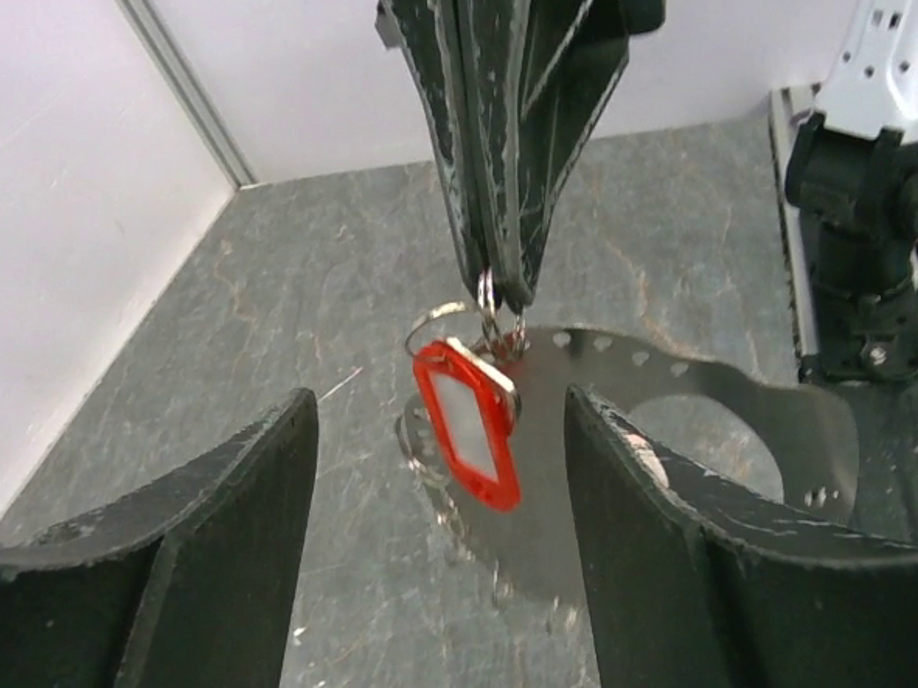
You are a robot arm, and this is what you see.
How far is the red key @ (466, 421) displaced sideways from the gripper fingers? Tell me briefly.
Something like 0.006 m to the right.
At what distance from the camera does the red key @ (466, 421) appear? Tell me briefly.
It's about 0.143 m away.
